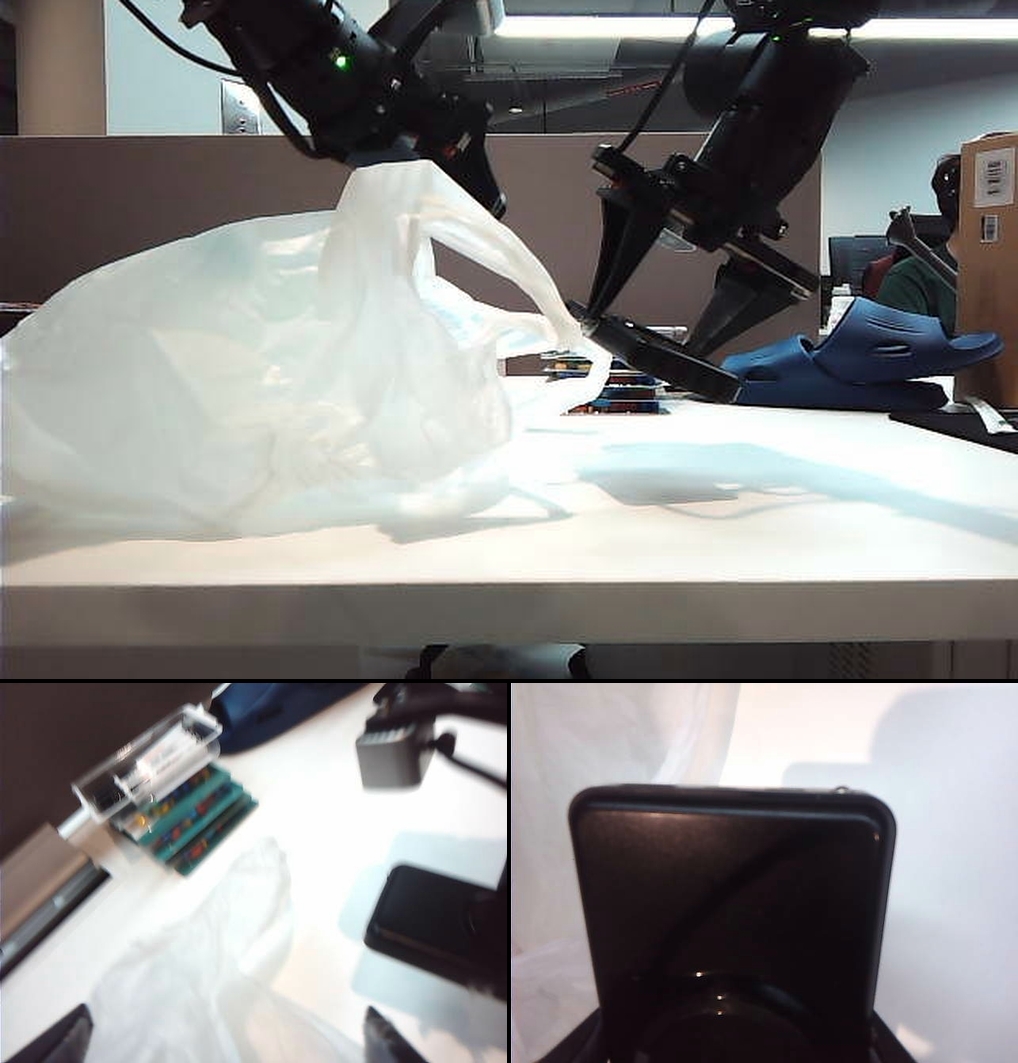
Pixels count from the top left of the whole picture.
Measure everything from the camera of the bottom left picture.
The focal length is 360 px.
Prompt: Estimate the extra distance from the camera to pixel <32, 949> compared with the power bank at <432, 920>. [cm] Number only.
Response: 23.2

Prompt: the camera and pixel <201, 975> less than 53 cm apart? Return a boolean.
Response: True

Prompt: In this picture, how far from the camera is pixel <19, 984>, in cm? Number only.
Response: 38.8

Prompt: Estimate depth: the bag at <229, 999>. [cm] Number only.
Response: 29.6

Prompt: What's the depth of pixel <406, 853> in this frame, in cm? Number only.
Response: 32.9

